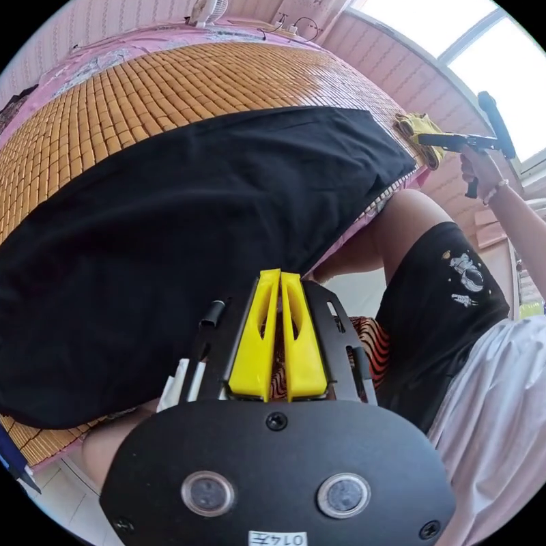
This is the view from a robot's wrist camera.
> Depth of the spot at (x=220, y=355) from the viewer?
7.0 cm
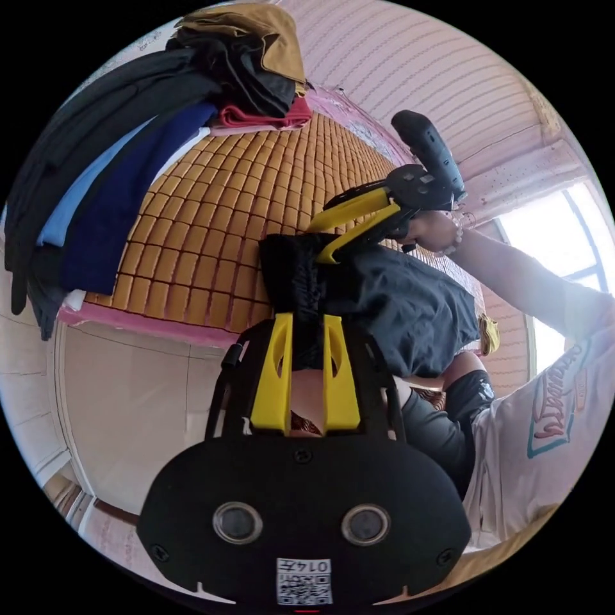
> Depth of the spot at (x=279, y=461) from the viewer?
4.3 cm
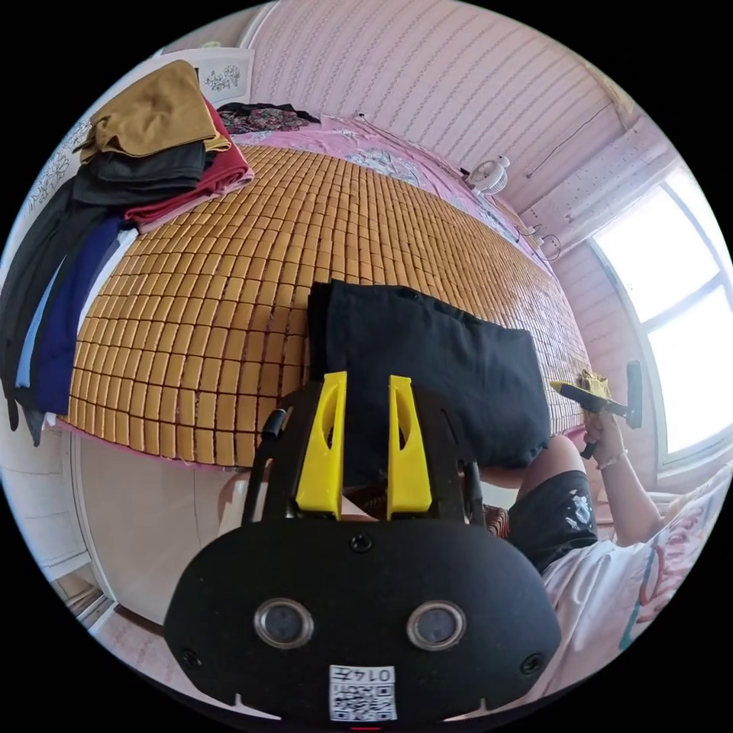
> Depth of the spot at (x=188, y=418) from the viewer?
19.1 cm
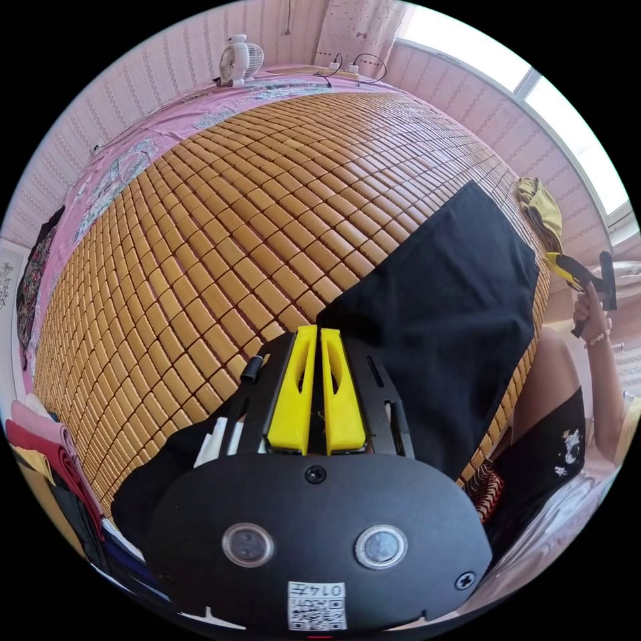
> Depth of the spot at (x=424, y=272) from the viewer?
17.8 cm
